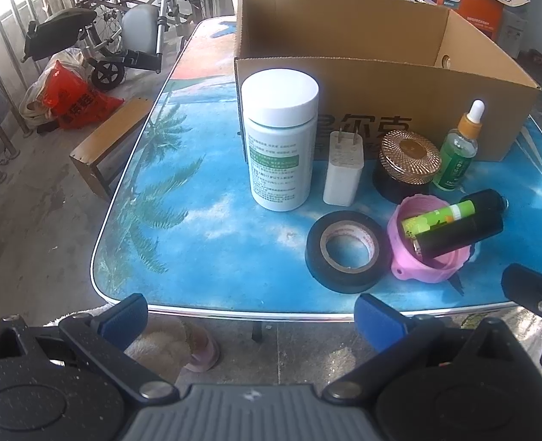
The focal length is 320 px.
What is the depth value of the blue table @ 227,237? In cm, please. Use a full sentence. In this image, the depth of the blue table @ 227,237 is roughly 27.7 centimetres.
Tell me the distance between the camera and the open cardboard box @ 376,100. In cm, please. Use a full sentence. The range from the camera to the open cardboard box @ 376,100 is 25.4 centimetres.
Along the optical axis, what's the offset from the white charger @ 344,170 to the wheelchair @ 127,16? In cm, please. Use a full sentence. The range offset of the wheelchair @ 127,16 beyond the white charger @ 344,170 is 66.2 centimetres.
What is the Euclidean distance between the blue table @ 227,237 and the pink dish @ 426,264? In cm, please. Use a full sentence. Going straight from the blue table @ 227,237 to the pink dish @ 426,264 covers 17.0 centimetres.
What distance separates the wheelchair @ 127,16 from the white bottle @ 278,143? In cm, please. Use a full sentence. The Euclidean distance from the wheelchair @ 127,16 to the white bottle @ 278,143 measures 111.1 centimetres.
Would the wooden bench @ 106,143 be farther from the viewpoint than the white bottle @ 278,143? Yes
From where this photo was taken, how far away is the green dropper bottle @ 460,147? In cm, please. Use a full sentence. Measured from the camera, the green dropper bottle @ 460,147 is 25.8 centimetres away.
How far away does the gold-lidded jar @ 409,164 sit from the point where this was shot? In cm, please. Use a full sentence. The depth of the gold-lidded jar @ 409,164 is 25.7 centimetres.
